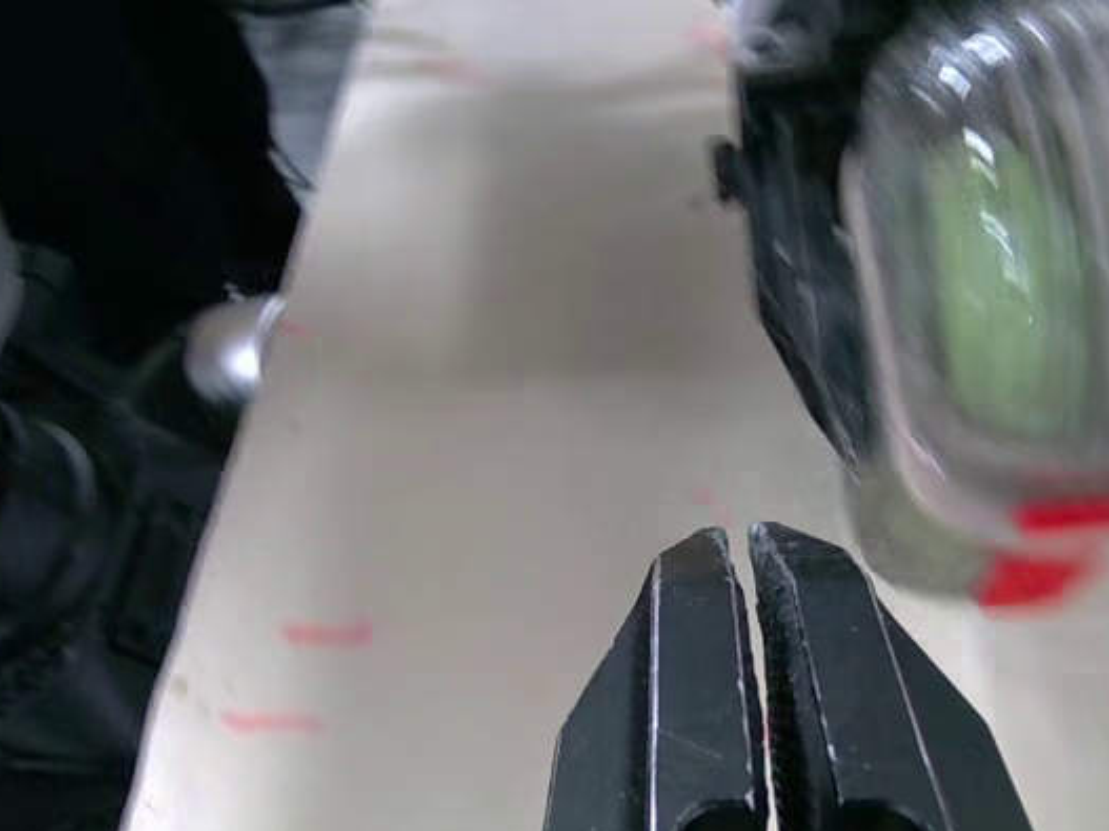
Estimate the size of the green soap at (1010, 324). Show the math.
True span ≈ 3.5 cm
Edge pixels: (999, 137), (1018, 435)
Span in the image = √((1018 - 999)² + (435 - 137)²) = 299 px
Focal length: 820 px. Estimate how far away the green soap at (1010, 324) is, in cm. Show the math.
Depth = focal length · true span / span in the image = 820 · 3.5 / 299 = 9.6 cm
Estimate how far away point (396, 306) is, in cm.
22.9
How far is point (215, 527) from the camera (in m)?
0.203
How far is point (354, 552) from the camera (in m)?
0.194
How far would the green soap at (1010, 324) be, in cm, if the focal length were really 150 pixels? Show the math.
Depth = focal length · true span / span in the image = 150 · 3.5 / 299 = 1.8 cm
